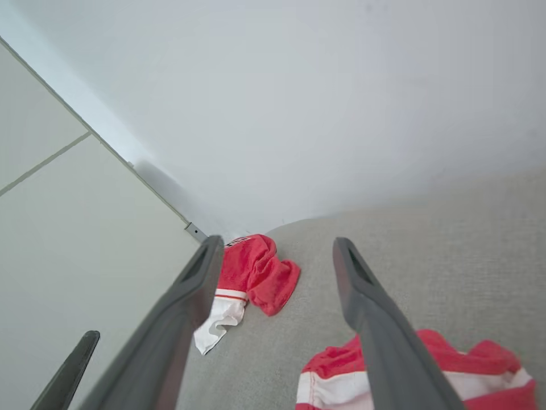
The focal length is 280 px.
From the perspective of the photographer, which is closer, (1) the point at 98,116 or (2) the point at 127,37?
(2) the point at 127,37

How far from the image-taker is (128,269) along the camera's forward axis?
0.850 m

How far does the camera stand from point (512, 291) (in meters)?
0.202

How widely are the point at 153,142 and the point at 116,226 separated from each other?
0.387 meters

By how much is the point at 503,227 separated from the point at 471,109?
0.313 metres

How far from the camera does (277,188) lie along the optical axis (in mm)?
903

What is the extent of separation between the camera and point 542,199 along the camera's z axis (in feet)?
0.821

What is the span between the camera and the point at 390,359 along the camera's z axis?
0.062m

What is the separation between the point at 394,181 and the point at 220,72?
1.646 feet

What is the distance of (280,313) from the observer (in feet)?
1.188

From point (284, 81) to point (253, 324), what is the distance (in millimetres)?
502

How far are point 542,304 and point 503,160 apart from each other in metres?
0.422

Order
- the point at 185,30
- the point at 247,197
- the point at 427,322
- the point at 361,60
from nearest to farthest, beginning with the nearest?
1. the point at 427,322
2. the point at 361,60
3. the point at 185,30
4. the point at 247,197

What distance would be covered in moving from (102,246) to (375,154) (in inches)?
31.05

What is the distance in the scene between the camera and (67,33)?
880 mm

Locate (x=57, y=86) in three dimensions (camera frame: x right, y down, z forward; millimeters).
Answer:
(-764, -421, 984)

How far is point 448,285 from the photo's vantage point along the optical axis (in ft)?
0.788

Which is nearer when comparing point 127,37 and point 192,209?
point 127,37

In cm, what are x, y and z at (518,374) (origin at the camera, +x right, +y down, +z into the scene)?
(13.4, 9.2, 14.3)

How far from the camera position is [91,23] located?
796 millimetres

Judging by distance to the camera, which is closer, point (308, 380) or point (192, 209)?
point (308, 380)

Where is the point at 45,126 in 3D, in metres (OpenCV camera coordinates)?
(-0.658, -0.226, 0.803)

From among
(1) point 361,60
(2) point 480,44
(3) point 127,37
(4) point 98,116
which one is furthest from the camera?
(4) point 98,116
